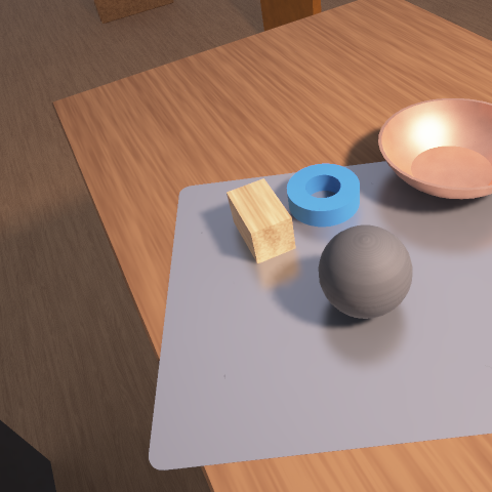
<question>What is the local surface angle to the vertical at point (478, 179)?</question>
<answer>89°</answer>
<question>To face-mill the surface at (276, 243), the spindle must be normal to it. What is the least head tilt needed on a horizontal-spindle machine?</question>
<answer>0°</answer>
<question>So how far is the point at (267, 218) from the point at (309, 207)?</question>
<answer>47 millimeters</answer>
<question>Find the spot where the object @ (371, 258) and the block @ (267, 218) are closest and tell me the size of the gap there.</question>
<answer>45 millimeters</answer>
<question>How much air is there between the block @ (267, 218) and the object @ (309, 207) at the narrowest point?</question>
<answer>15 millimeters</answer>
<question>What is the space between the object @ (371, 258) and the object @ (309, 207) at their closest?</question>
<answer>53 millimeters</answer>
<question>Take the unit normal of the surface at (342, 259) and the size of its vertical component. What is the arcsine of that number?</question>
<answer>54°</answer>
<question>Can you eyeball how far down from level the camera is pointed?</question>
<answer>46°</answer>
